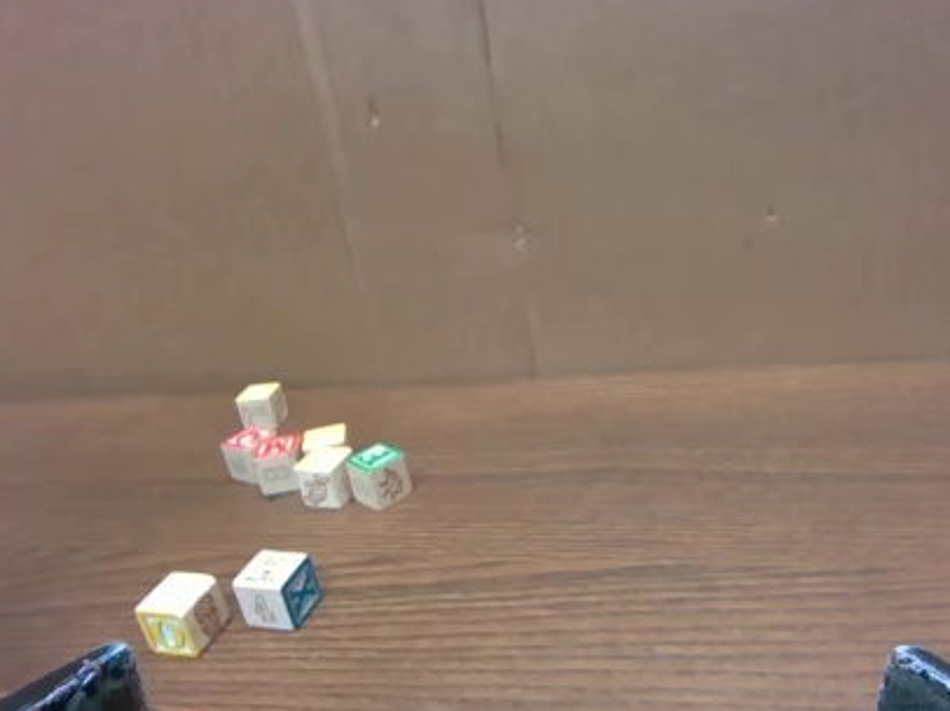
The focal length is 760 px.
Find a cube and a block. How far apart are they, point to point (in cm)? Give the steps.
Cube: pixel (375, 468), depth: about 48.9 cm
Block: pixel (181, 611), depth: about 38.5 cm
Difference in the image plane: about 10.4 cm
Depth difference = 48.9 - 38.5 = 10.4 cm
Total distance = sqrt(difference in the image plane^2 + depth difference^2) = sqrt(10.4^2 + 10.4^2) = 14.7 cm
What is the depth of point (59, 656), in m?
0.412
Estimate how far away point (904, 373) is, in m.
0.558
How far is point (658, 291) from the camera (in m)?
0.597
